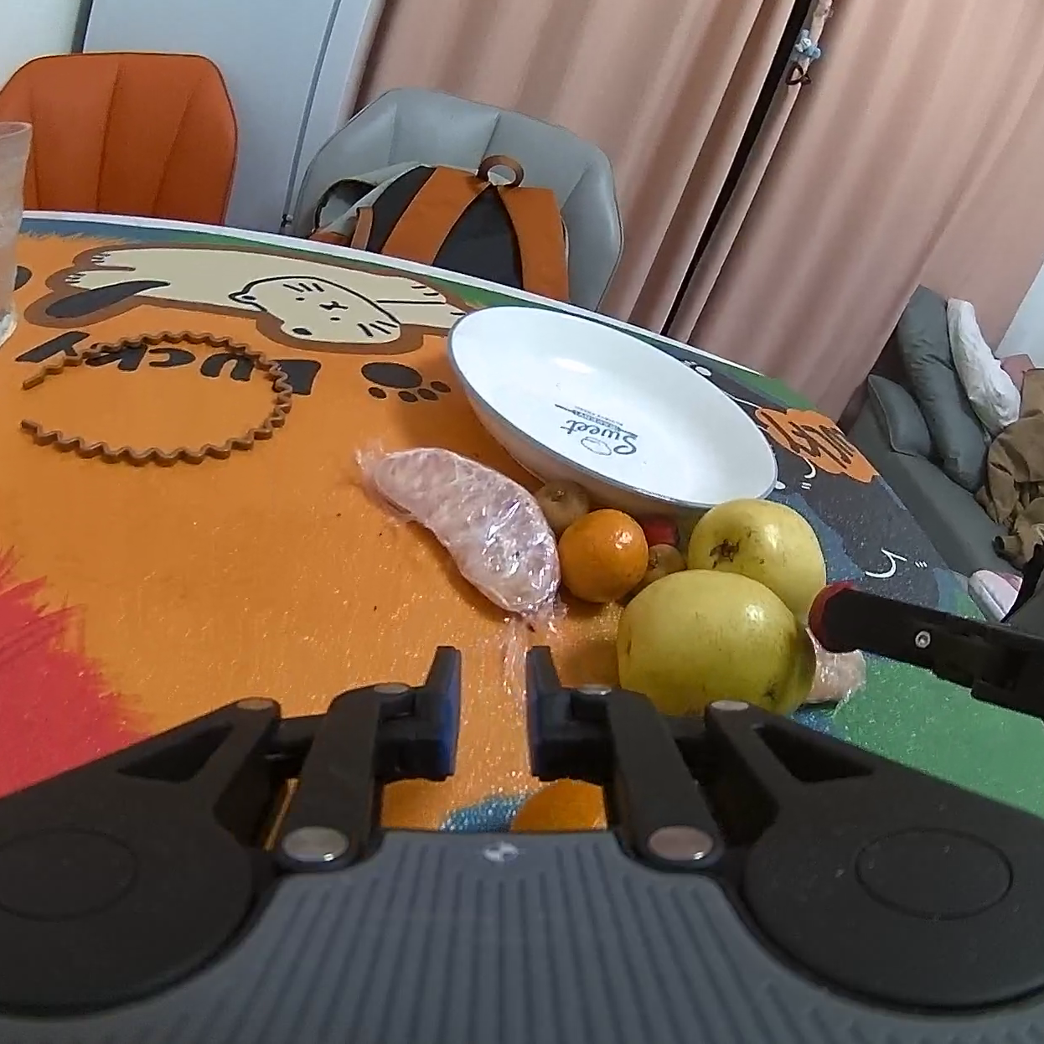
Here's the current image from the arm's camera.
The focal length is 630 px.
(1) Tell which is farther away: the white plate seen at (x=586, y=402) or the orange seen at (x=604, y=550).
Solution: the white plate
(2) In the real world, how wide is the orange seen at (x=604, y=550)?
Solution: Somewhere near 36 millimeters.
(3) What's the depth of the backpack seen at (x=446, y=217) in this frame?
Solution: Approximately 747 millimeters.
